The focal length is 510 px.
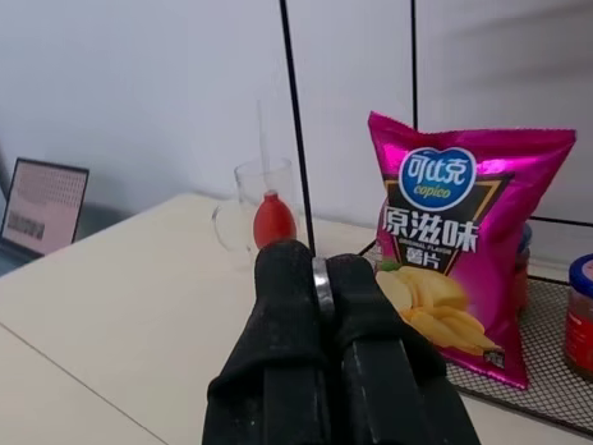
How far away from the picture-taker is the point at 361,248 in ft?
2.057

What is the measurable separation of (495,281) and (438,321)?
53 millimetres

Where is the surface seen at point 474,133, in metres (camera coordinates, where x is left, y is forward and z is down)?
(-0.129, 0.376, -0.064)

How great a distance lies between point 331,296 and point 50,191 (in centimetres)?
112.4

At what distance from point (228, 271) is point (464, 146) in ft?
1.125

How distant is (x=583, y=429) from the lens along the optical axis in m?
0.337

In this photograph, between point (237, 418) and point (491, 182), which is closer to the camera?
point (237, 418)

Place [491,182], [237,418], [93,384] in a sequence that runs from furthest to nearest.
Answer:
[93,384] > [491,182] > [237,418]

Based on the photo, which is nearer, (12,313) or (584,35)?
(584,35)

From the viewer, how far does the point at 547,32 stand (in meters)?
0.483

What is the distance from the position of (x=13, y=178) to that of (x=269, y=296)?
1.285 metres

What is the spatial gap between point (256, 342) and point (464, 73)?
0.525 metres

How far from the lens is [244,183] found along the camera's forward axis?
570 millimetres

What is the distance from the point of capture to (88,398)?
428 millimetres

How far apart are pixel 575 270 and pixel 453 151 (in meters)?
0.127

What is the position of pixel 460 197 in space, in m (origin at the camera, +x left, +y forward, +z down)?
(-0.115, 0.360, -0.017)

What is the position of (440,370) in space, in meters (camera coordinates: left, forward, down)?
(-0.021, 0.073, 0.021)

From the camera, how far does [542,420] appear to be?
0.357m

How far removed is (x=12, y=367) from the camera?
1.590ft

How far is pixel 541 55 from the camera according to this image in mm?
491

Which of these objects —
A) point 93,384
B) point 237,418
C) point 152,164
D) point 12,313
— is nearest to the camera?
point 237,418

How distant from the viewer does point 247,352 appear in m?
0.068

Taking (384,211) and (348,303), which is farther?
(384,211)
